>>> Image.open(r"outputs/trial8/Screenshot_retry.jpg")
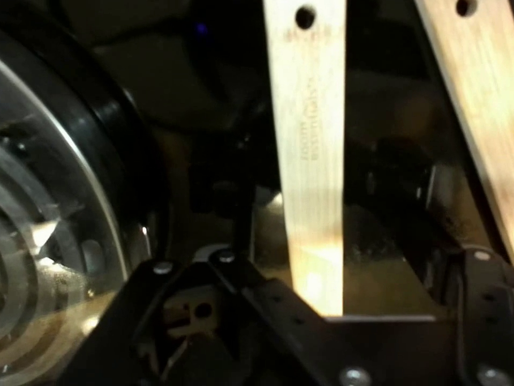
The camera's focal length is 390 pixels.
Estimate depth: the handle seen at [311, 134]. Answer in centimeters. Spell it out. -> Fifteen centimetres
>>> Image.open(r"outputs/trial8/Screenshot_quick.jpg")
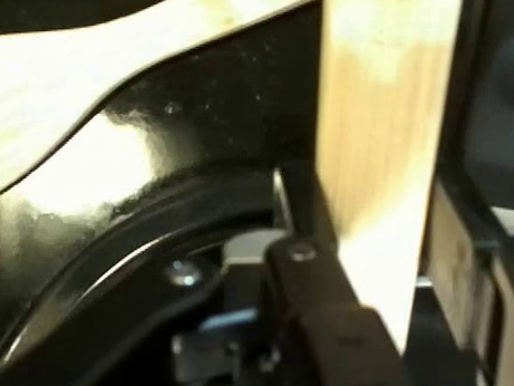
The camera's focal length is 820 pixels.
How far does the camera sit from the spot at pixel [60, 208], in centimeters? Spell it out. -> Twenty-nine centimetres
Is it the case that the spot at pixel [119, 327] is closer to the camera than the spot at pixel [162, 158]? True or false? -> True
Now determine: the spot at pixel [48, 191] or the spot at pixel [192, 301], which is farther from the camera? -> The spot at pixel [48, 191]
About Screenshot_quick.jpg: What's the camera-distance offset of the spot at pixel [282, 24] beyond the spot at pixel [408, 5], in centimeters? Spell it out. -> Sixteen centimetres
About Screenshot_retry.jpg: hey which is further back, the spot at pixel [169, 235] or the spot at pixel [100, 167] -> The spot at pixel [169, 235]
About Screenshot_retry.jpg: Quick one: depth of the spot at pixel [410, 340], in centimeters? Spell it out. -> Nine centimetres
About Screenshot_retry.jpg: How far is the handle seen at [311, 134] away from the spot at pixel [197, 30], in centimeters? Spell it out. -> Five centimetres
